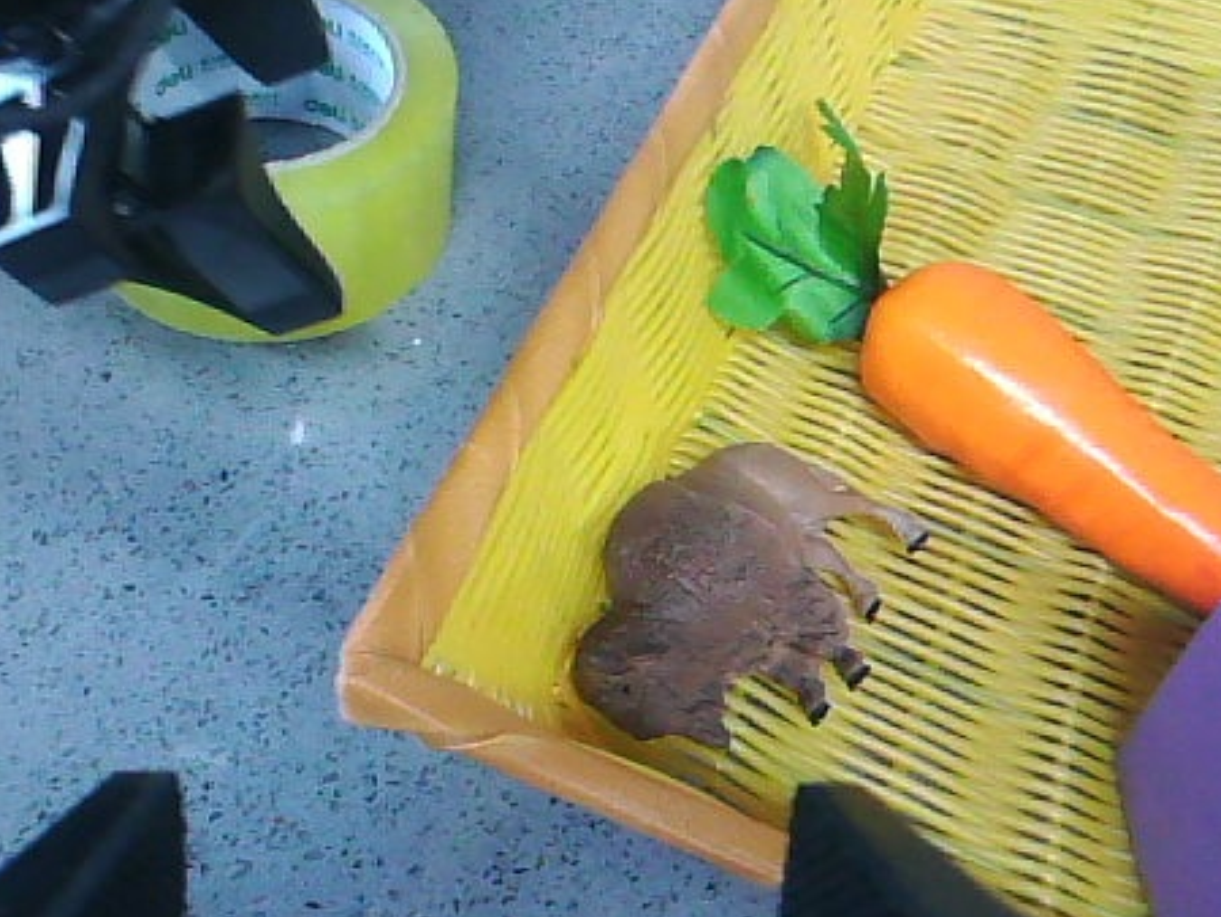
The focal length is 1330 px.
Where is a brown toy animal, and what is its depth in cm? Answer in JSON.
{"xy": [723, 552], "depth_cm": 28.5}
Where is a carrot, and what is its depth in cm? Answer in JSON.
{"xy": [970, 362], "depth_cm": 32.3}
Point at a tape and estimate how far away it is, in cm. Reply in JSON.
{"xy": [367, 191], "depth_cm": 34.2}
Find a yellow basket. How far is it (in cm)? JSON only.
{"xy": [1078, 104], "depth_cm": 43.2}
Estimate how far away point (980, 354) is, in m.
0.32
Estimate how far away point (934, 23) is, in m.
0.45
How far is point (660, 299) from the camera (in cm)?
31.0
